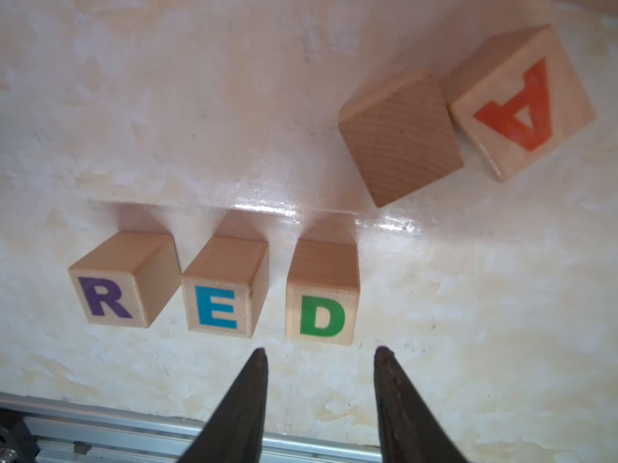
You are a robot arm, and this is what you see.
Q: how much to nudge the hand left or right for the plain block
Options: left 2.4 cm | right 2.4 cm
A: right 2.4 cm
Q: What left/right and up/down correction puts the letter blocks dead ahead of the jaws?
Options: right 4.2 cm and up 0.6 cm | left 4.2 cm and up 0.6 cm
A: left 4.2 cm and up 0.6 cm
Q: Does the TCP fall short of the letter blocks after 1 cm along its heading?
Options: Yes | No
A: Yes
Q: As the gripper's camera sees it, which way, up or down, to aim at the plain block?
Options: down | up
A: up
